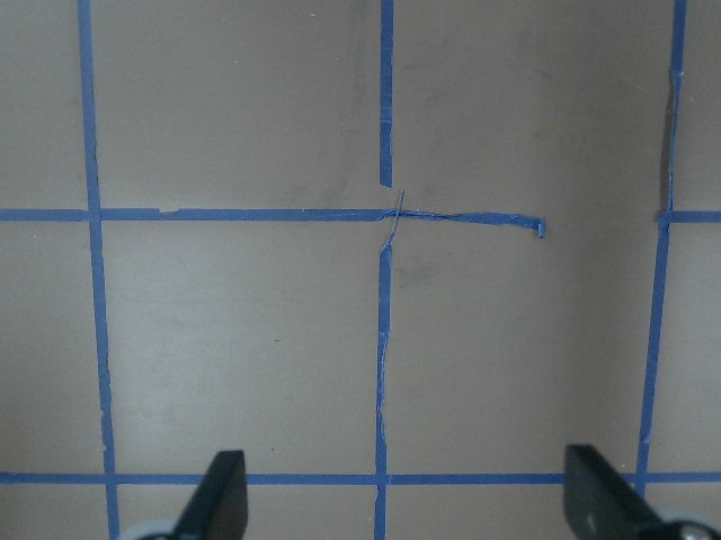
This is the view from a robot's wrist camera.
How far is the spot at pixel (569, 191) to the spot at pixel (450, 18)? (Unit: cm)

17.2 cm

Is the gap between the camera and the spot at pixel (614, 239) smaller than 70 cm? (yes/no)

Yes

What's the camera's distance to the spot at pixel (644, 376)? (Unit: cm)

46.4 cm

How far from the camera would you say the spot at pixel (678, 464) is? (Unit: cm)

47.7 cm

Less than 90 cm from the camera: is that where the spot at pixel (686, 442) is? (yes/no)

Yes

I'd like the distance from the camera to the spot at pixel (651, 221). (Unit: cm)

44.4 cm

